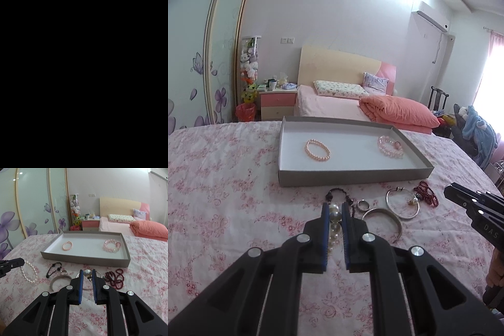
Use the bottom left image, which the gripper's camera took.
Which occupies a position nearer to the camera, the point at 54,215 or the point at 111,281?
the point at 111,281

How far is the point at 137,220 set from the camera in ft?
3.423

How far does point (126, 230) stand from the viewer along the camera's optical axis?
1223 millimetres

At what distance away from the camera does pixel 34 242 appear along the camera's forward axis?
456 mm

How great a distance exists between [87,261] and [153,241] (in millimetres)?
437

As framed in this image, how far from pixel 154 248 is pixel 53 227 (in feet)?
5.519

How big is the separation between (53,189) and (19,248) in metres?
1.551

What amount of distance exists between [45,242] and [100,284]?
0.440 meters

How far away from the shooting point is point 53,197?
51.13 inches

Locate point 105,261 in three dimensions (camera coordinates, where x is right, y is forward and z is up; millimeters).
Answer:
(63, 228, -26)

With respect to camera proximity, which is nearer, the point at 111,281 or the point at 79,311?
the point at 79,311

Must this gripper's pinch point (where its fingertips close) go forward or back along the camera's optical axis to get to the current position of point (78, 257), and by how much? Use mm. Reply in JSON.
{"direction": "forward", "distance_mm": 118}

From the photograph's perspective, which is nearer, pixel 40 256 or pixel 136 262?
pixel 136 262

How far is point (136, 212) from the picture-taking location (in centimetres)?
155.3

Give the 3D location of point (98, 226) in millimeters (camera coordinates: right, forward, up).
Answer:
(364, 1911, 635)

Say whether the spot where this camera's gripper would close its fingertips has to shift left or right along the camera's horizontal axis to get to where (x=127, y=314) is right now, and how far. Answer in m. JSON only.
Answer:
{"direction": "right", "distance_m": 0.029}

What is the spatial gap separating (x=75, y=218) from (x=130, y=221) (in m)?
1.408

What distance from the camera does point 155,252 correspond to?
26.2cm

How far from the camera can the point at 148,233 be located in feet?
2.749

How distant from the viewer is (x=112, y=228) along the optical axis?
1.321 metres

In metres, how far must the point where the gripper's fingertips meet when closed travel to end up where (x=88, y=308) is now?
0.090

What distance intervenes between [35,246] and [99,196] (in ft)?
6.901

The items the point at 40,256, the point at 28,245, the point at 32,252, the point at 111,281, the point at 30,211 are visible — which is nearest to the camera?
the point at 111,281

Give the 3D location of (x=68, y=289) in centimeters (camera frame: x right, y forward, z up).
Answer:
(-1.5, 7.0, -3.6)

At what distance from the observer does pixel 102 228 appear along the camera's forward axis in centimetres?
133.6

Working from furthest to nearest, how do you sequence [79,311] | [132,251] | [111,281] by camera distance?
[132,251] → [111,281] → [79,311]

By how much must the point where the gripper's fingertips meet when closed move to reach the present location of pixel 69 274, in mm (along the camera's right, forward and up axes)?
(-52, 104, -31)
